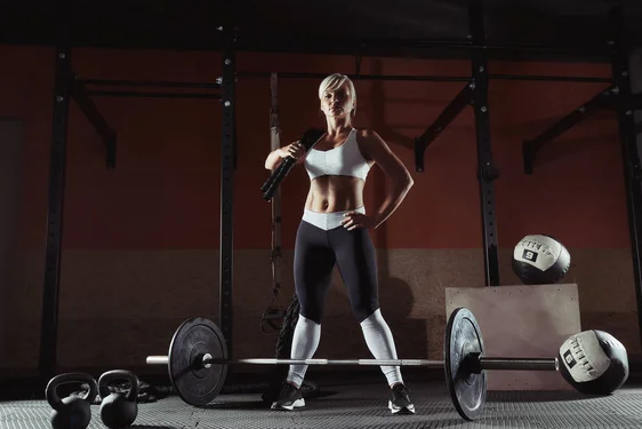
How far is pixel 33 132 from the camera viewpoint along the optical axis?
4266 mm

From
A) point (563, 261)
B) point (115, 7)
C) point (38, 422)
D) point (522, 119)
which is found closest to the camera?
point (38, 422)

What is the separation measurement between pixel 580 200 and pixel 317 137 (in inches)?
113

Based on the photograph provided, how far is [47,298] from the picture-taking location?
314 cm

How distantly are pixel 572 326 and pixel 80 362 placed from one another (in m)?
3.19

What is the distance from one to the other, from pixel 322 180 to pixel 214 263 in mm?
1965

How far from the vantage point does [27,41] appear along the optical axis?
4324 mm

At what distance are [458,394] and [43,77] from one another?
151 inches

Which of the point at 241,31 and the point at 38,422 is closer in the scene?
the point at 38,422

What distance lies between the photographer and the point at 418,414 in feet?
7.73

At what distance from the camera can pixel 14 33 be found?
4195mm

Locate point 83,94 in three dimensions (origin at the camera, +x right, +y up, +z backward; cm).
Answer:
(-143, 72, -349)

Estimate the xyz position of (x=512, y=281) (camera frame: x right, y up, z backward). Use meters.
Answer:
(1.45, -0.51, -4.39)

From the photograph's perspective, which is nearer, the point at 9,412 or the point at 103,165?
the point at 9,412

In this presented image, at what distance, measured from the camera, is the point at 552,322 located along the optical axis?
301cm

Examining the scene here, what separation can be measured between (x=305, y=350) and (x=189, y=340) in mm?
501

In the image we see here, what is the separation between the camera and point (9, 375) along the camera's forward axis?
383 cm

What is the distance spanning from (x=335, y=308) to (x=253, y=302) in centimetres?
60

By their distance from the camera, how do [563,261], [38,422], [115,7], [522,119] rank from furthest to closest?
[522,119]
[115,7]
[563,261]
[38,422]

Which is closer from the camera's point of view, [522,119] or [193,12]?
[193,12]

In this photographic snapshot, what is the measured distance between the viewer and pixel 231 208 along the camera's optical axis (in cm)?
322

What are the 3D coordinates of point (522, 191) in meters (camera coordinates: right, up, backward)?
(1.58, 0.18, -4.53)

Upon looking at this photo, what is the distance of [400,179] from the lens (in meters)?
2.48
